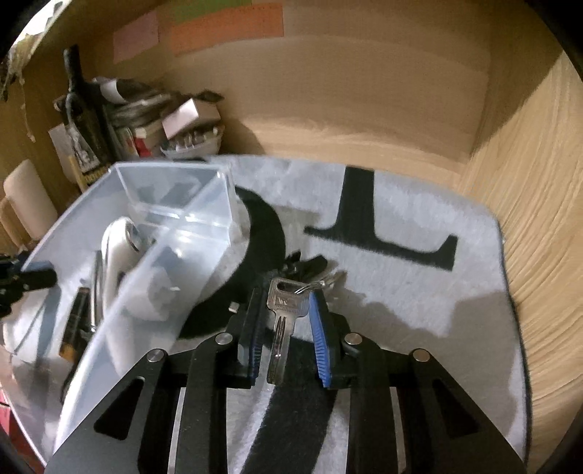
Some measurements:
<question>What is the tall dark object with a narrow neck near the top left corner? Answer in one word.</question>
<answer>Bottle</answer>
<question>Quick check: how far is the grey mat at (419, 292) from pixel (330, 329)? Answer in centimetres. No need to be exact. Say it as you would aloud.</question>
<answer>Thirteen centimetres.</answer>
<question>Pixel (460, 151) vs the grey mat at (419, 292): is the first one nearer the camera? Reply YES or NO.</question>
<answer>NO.</answer>
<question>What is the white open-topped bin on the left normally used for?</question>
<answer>It is normally used for holding and storing things.</answer>
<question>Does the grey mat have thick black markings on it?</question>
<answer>Yes, the grey mat has thick black markings on it.</answer>
